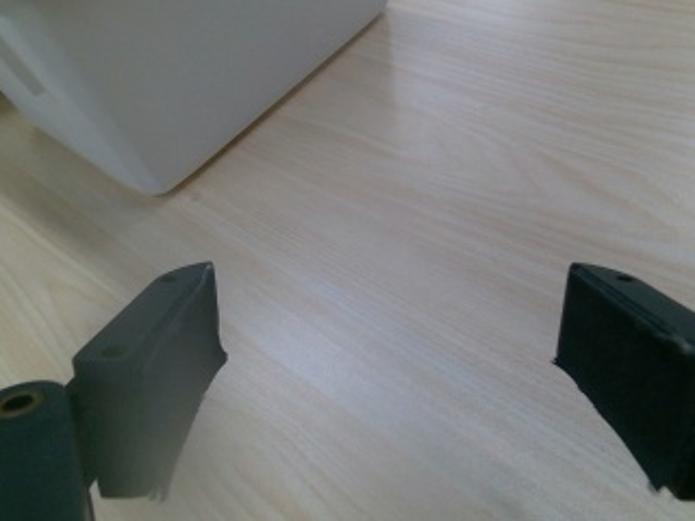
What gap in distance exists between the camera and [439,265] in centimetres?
20.3

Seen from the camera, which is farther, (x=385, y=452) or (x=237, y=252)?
(x=237, y=252)

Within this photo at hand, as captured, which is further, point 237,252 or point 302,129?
point 302,129

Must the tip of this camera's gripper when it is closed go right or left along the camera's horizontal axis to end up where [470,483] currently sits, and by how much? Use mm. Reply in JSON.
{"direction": "right", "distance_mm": 31}

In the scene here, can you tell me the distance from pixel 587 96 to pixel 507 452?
0.190 m

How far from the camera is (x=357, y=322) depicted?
193 mm

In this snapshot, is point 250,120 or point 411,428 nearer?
point 411,428

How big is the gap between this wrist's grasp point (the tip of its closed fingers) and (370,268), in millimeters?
96

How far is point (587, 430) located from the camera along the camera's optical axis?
0.513ft

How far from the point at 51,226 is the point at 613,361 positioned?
0.273 metres

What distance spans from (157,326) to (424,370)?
12.3 centimetres

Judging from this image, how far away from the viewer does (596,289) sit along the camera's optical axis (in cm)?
8.6

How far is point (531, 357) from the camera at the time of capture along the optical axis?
17.4 cm

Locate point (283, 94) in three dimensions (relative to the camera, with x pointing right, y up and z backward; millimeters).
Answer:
(-38, 99, -281)

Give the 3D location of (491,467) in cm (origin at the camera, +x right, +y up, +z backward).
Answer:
(4.7, -6.8, -15.4)

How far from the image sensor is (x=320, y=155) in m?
0.255

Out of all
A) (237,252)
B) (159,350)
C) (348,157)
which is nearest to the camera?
(159,350)

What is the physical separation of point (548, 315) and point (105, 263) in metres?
0.205

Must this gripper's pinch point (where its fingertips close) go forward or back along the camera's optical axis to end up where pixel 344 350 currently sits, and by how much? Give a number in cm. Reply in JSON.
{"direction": "forward", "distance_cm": 7.5}

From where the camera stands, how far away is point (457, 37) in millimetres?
297

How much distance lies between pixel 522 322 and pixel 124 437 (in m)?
0.152

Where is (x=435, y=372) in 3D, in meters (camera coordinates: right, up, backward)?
(0.033, -0.042, -0.176)

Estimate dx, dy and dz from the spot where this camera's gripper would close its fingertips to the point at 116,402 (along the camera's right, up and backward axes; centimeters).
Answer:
(-4.1, -1.4, 4.6)

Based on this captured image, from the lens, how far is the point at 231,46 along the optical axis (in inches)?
9.27

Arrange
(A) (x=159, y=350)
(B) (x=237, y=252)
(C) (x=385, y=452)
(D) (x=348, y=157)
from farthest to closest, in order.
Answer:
(D) (x=348, y=157) > (B) (x=237, y=252) > (C) (x=385, y=452) > (A) (x=159, y=350)

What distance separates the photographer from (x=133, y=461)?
6.9 centimetres

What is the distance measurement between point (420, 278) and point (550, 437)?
77mm
